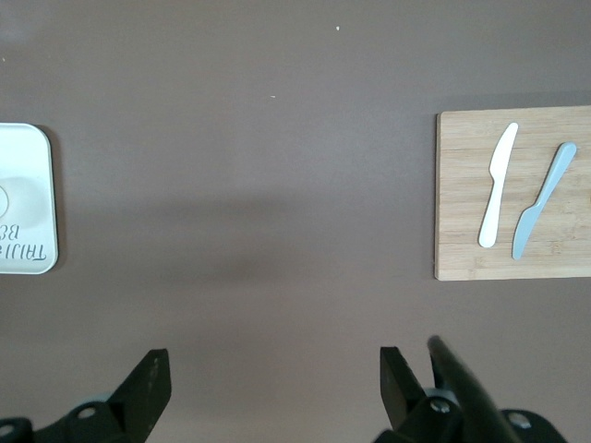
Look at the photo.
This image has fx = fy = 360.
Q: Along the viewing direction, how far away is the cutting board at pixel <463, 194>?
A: about 0.504 meters
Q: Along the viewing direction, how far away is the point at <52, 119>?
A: about 0.508 meters
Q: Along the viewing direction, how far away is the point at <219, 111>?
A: about 0.502 meters
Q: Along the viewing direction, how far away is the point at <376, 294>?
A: about 0.533 meters
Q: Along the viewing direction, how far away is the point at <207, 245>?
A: about 0.528 meters
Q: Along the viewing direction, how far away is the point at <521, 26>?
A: about 0.478 meters
